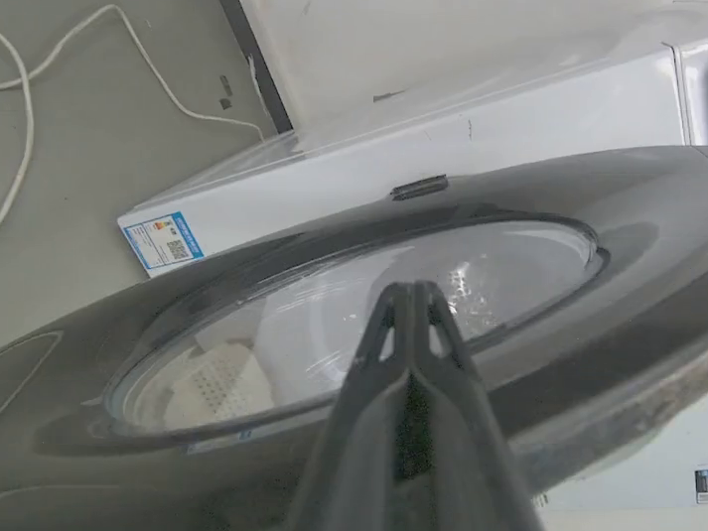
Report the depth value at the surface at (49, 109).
Roughly 69cm from the viewpoint.
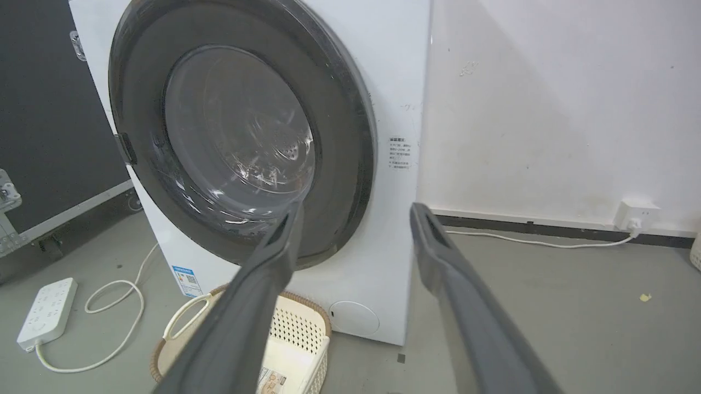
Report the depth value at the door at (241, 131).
Roughly 49cm from the viewpoint.
